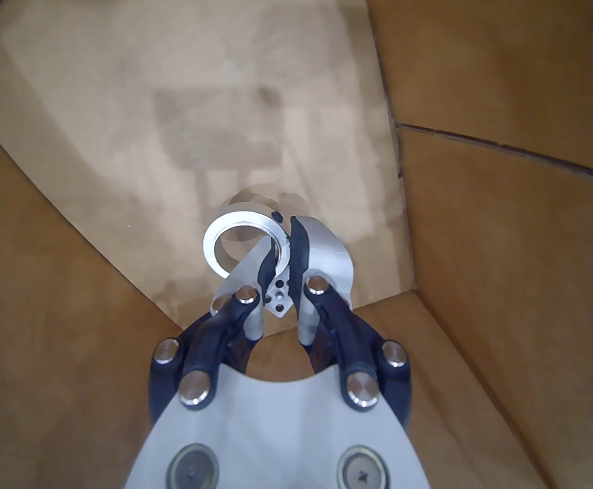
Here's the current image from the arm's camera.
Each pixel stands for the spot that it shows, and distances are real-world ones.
Estimate the distance that separates the spot at <168, 201> and the spot at <107, 11>.
0.100 m

Need depth of the spot at <209, 91> from the camera.
0.115 m

how far the spot at <354, 135> from the spot at <134, 21>
0.127 m

Is the spot at <354, 135> nearer the camera than the spot at <318, 251>, or is it the reverse?
the spot at <318, 251>

